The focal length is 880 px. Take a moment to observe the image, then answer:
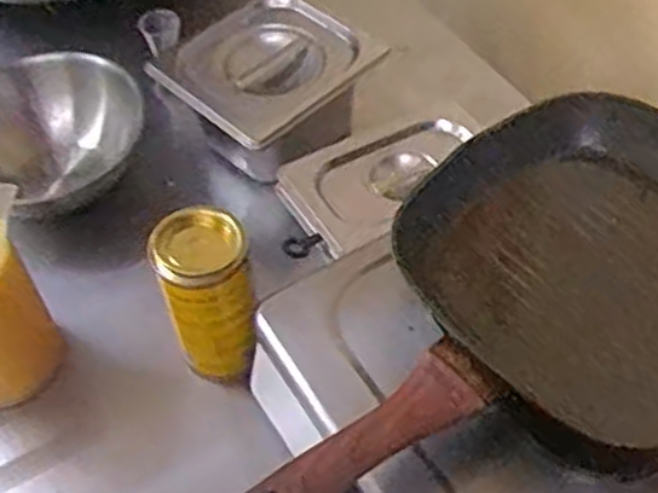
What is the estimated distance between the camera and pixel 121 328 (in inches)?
34.24

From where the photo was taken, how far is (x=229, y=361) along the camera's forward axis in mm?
717

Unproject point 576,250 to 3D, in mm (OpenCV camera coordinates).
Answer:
(167, 3, 599)

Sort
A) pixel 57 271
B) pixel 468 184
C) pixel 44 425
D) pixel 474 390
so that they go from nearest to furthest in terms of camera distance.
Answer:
1. pixel 474 390
2. pixel 468 184
3. pixel 44 425
4. pixel 57 271

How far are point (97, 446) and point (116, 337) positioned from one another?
17.5 cm

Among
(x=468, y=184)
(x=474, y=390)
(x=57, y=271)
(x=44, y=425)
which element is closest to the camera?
(x=474, y=390)

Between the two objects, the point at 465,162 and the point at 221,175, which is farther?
the point at 221,175

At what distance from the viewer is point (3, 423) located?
0.715 metres

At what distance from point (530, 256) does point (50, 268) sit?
45.1 cm

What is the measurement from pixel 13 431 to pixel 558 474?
0.430m

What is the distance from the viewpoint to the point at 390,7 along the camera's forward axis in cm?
135.2

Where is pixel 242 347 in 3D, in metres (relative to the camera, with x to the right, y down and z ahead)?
(-0.069, 0.081, 0.704)

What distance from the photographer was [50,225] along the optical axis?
0.865 metres

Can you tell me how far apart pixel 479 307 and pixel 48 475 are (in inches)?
14.68

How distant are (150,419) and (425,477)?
11.17 inches

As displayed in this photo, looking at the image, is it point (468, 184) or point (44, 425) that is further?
point (44, 425)

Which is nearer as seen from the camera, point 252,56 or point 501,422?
point 501,422

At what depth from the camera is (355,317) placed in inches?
25.25

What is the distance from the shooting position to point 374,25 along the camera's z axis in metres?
1.365

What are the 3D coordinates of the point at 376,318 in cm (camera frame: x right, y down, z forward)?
(3.5, 5.2, 64.0)

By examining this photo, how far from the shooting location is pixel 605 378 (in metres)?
0.561

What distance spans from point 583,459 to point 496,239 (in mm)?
150

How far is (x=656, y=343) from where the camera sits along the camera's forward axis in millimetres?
571
